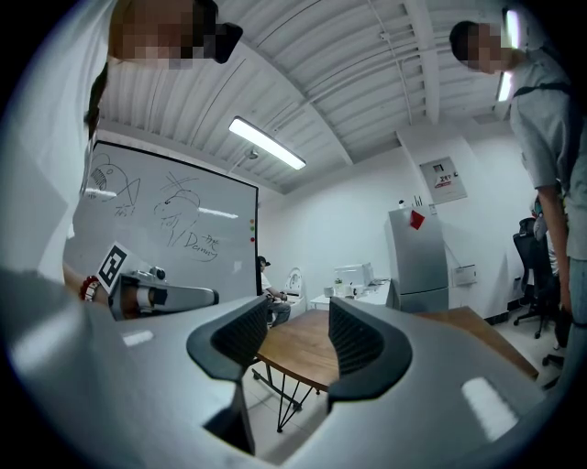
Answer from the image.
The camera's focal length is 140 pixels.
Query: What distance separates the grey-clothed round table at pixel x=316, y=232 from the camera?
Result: Not in frame
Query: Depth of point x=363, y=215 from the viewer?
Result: 2.03m
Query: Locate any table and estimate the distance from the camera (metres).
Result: x=302, y=354, 0.42m
